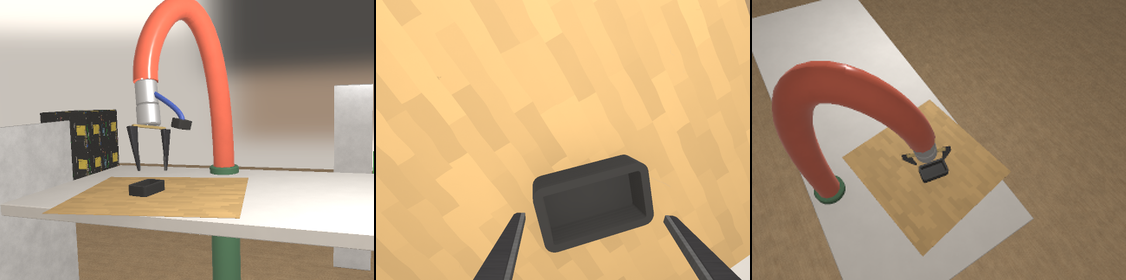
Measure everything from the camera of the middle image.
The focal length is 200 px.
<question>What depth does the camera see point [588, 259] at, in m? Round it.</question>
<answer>roughly 0.19 metres</answer>
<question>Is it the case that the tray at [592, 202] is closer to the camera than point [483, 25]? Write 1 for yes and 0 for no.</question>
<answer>0</answer>
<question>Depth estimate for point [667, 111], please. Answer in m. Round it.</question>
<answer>roughly 0.17 metres</answer>
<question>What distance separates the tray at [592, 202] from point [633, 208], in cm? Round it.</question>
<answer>roughly 4 centimetres</answer>
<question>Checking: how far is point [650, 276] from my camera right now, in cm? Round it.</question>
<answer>roughly 20 centimetres</answer>
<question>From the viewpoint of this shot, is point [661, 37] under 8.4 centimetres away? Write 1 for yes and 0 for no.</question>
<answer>0</answer>
